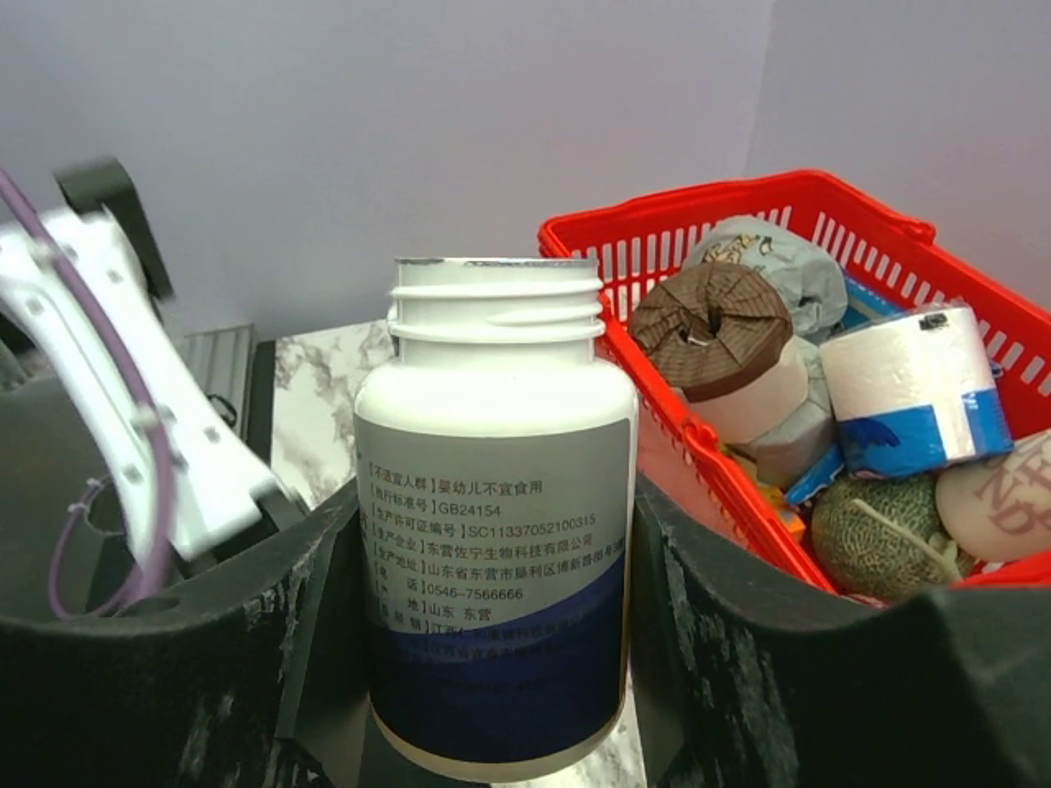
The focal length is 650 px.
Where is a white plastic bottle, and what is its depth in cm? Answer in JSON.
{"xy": [495, 430], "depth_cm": 9.3}
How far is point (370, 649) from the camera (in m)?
0.12
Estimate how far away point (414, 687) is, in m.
0.11
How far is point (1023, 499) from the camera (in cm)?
42.7
